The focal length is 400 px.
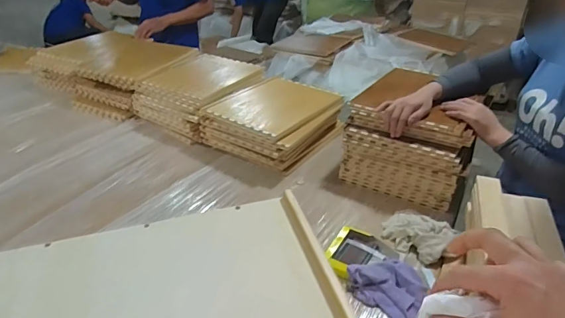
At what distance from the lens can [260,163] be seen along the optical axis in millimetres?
1109

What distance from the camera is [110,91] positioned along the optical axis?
1402 millimetres

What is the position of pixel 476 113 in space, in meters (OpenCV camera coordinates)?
(0.436, -0.102, 0.890)

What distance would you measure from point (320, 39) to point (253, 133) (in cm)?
127.2

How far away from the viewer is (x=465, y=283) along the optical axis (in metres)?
0.30

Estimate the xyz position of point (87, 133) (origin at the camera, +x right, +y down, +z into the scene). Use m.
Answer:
(-0.615, -0.081, 1.252)

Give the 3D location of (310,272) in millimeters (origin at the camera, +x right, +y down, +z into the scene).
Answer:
(31, 126, 440)

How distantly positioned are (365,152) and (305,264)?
1.860 feet

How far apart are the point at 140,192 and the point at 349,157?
0.54m

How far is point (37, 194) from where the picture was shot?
39.04 inches

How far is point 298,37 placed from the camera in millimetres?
2181

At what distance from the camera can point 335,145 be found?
116.7 cm

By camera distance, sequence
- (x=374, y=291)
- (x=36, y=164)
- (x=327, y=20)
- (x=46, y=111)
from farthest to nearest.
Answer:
(x=327, y=20) → (x=46, y=111) → (x=36, y=164) → (x=374, y=291)

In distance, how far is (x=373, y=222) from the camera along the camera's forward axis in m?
0.90

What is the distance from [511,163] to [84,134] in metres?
1.19

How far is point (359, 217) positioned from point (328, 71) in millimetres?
1071

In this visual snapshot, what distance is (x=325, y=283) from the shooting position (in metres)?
0.42

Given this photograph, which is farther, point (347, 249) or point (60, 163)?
point (60, 163)

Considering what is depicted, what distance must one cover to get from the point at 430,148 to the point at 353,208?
224 mm

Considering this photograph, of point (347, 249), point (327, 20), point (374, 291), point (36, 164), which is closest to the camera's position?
point (374, 291)

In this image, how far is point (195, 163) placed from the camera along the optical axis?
1.11 metres

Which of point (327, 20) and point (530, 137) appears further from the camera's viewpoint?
point (327, 20)

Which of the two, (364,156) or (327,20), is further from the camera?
(327,20)
